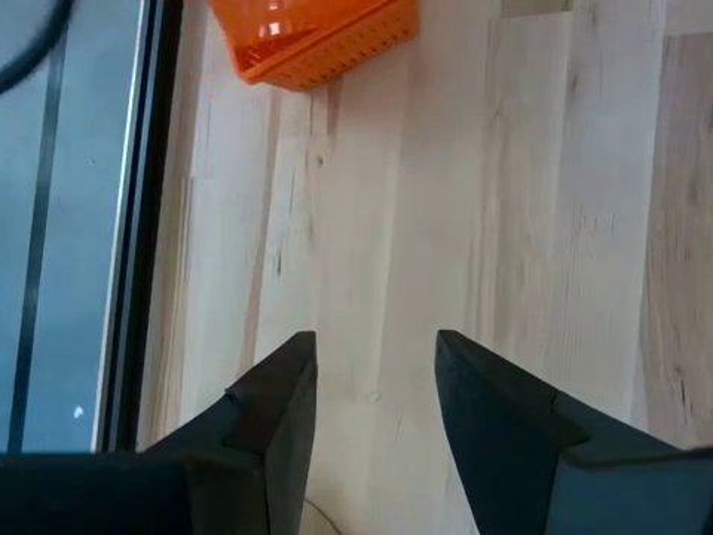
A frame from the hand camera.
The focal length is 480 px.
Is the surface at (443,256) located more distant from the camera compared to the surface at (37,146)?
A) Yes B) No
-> B
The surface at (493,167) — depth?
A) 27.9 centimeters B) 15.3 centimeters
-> A
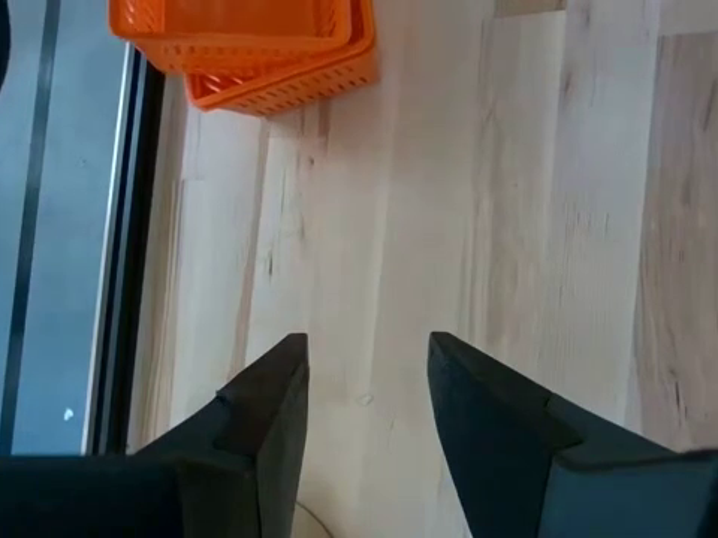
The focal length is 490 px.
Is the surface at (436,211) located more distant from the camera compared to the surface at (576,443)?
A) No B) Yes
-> B
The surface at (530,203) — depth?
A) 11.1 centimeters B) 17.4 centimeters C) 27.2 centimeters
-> C
